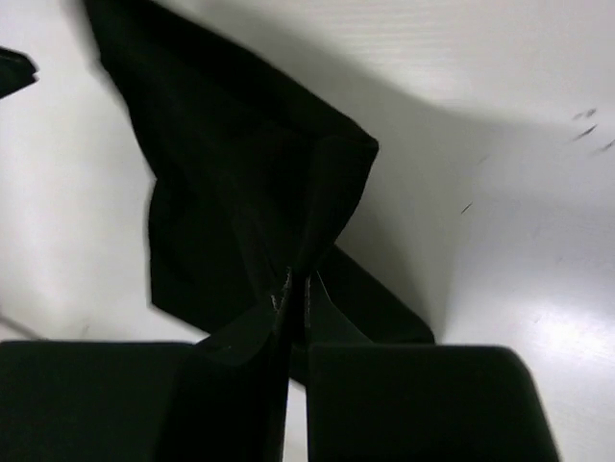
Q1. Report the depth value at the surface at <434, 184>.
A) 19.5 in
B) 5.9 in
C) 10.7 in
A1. C)

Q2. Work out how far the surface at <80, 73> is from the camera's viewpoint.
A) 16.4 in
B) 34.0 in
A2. A)

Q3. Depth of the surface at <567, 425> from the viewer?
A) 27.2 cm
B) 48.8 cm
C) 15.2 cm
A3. A)

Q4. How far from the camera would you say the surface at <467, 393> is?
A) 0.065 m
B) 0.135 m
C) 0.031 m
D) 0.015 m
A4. C)

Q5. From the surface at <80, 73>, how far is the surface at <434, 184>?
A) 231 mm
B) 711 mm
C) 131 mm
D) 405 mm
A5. D)

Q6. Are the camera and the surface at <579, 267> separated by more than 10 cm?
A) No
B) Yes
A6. B)

